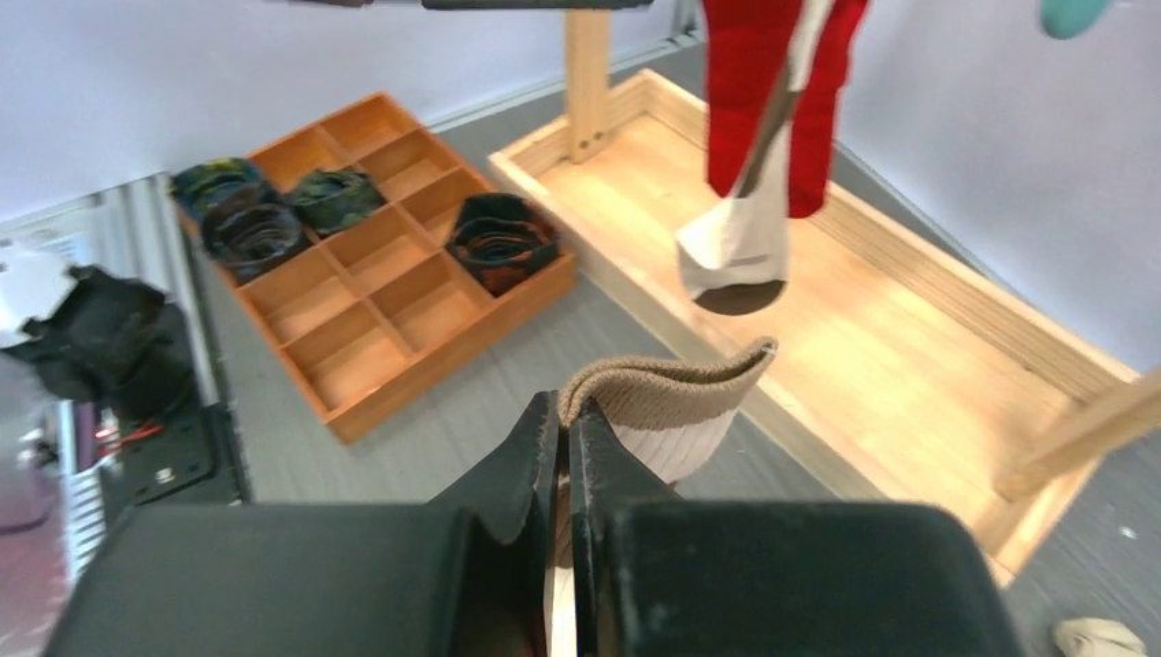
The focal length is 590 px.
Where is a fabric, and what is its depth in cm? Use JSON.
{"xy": [505, 240], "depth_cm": 56.9}
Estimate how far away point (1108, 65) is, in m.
0.460
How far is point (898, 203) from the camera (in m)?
0.660
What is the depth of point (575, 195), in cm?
65.2
